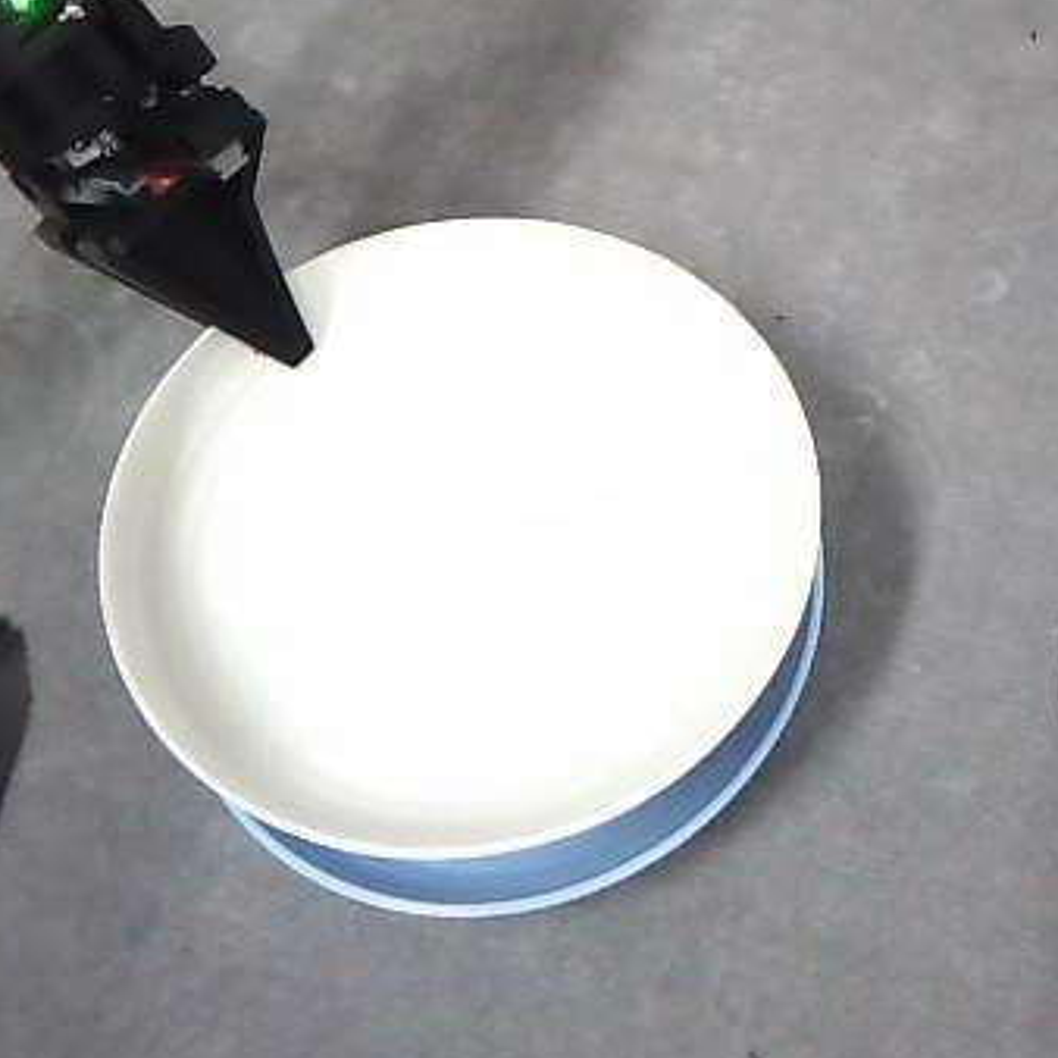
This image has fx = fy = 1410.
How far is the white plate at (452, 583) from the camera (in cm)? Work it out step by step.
Actual span ≈ 20.0 cm
Edge pixels: (101, 538), (818, 538)
Span in pixels = 818 − 101 = 717 px
Distance = focal length × actual span ÷ span in pixels = 1410 × 20.0 ÷ 717 = 39.3 cm
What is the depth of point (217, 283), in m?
0.412
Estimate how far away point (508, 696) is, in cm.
39.5
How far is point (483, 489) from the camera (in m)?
0.430
